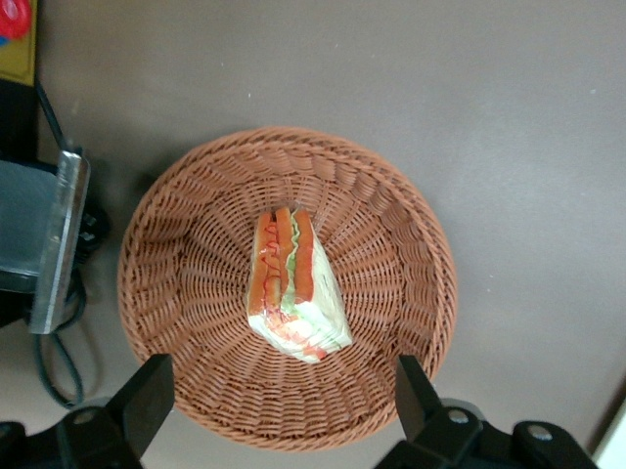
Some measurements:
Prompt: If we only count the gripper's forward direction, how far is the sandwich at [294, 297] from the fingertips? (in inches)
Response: Still 3.3 inches.

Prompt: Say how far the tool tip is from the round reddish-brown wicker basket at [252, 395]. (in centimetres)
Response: About 24.3 centimetres straight-line.

